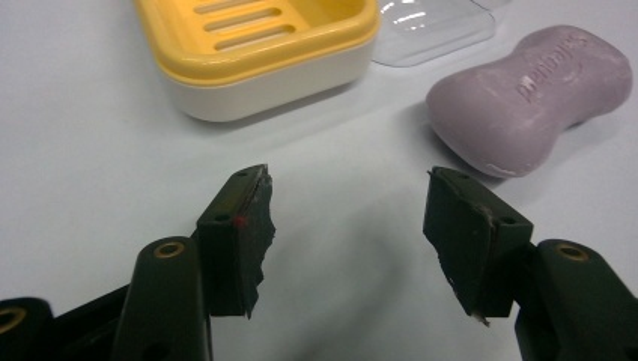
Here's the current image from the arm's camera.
Point to a yellow soap dish, then give the depth in inches.
Answer:
(x=259, y=45), 4.7 inches
Along the viewing direction, how far away is the surface at (x=173, y=95)?
Answer:
5.0 inches.
